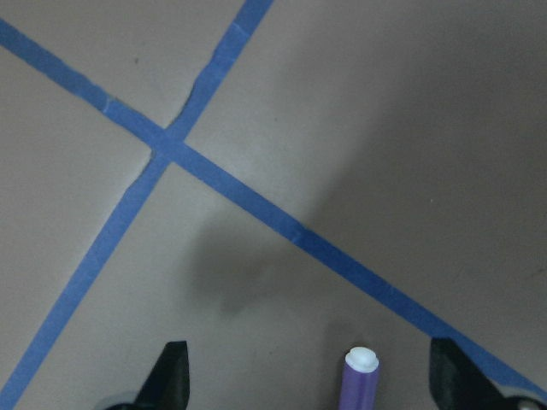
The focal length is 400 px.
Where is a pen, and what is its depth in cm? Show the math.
Position in the image: (361, 366)
Edge pixels: (343, 377), (377, 381)
Span in the image = sqrt((377 - 343)^2 + (381 - 377)^2) = 34 px
Real span: about 1.5 cm
Depth = focal length * real span / span in the image = 400 * 1.5 / 34 = 17.6 cm
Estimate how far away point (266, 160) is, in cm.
17.7
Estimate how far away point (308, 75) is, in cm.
16.9
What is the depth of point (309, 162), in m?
0.176
